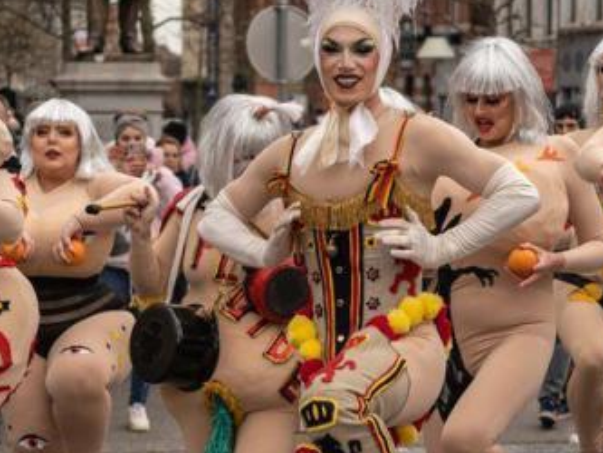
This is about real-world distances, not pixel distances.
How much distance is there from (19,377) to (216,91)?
2326 inches

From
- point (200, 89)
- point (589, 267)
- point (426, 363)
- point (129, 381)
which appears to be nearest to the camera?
point (426, 363)

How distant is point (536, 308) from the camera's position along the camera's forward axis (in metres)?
5.76

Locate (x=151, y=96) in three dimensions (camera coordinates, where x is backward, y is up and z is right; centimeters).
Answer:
(-1841, 128, -149)

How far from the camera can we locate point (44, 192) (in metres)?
6.98

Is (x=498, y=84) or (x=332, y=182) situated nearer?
(x=332, y=182)

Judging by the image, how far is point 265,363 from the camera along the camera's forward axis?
18.2 feet

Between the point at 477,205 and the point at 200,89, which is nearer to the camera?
the point at 477,205

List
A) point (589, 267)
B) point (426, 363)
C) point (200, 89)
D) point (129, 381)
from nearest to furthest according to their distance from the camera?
point (426, 363), point (589, 267), point (129, 381), point (200, 89)

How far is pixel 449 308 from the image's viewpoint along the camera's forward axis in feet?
19.3

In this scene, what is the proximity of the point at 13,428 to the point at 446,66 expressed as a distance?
97.2 feet

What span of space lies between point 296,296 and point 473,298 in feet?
2.80

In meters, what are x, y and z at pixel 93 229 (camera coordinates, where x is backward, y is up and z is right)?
(-6.28, -0.01, -0.71)

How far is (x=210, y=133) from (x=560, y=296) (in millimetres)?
2005

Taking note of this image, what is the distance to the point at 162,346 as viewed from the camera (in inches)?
218

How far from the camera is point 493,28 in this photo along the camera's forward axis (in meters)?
44.1

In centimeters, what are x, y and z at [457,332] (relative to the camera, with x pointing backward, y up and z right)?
(-585, -34, 49)

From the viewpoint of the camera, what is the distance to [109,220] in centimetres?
620

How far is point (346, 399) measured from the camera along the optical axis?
15.3 feet

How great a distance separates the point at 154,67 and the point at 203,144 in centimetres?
1223

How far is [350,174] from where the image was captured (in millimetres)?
5101

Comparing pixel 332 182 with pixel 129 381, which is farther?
pixel 129 381

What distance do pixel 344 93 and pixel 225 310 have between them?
0.95 metres
